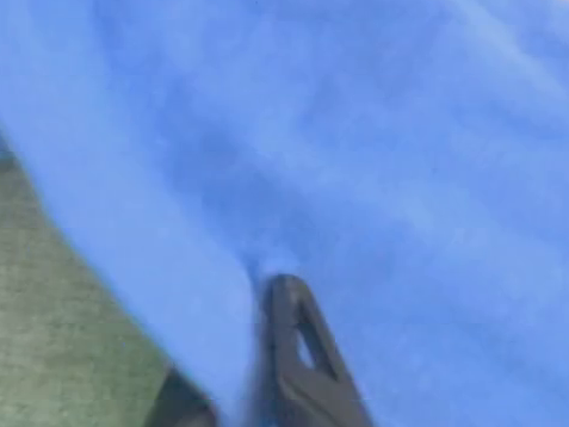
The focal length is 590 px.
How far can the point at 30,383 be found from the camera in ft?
0.300

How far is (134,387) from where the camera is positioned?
94mm

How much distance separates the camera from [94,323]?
95mm

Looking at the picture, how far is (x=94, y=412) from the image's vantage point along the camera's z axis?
9.4cm

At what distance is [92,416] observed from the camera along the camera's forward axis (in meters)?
0.093
